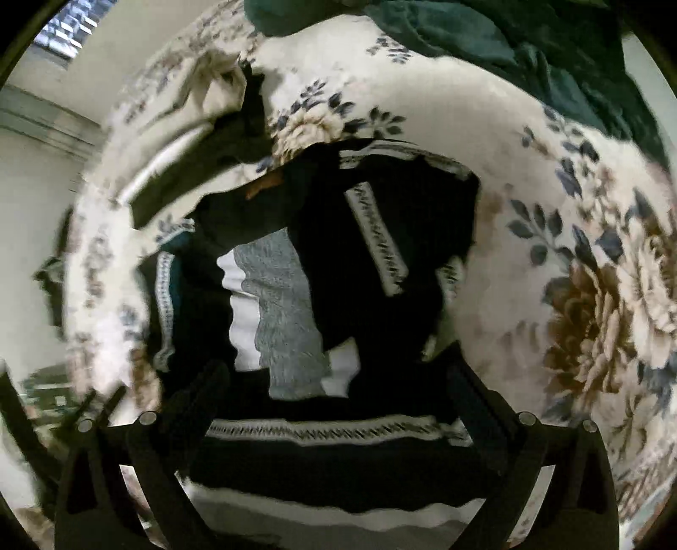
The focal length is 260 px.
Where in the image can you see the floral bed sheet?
(583, 262)

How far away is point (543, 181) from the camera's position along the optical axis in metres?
0.183

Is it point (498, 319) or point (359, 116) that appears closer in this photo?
point (498, 319)

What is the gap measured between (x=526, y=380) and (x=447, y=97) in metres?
0.304

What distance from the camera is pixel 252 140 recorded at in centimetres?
27.5

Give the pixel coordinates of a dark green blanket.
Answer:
[486,33]

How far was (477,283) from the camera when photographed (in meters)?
0.199

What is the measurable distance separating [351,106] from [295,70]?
0.142 m

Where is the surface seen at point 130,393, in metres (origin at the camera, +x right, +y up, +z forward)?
(-0.364, -0.189, 0.317)

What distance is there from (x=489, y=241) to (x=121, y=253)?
1.865ft

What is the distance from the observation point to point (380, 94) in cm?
24.2

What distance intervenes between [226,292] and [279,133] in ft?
0.662

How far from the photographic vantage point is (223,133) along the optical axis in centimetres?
26.0

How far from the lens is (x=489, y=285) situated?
7.71 inches

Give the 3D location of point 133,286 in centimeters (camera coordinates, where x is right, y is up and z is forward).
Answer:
(-34.2, -0.1, 33.5)

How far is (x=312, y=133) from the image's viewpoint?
26.1cm

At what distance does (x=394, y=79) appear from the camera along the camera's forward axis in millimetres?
238

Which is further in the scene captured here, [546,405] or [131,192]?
[131,192]

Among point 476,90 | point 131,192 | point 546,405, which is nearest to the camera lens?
point 546,405
